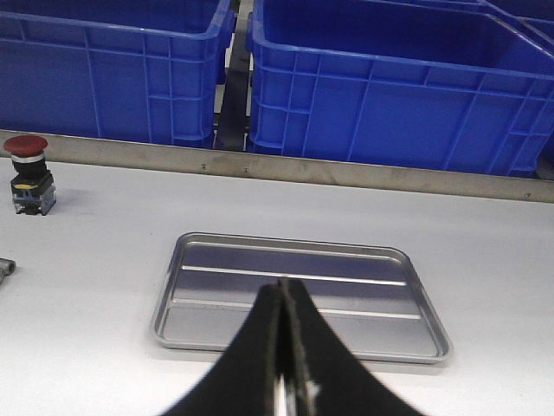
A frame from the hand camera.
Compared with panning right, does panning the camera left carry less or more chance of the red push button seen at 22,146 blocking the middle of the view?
More.

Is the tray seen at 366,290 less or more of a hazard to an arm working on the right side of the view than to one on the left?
More.

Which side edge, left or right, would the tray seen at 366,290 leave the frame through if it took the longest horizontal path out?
Left.

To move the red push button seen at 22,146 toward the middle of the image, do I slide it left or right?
Right.

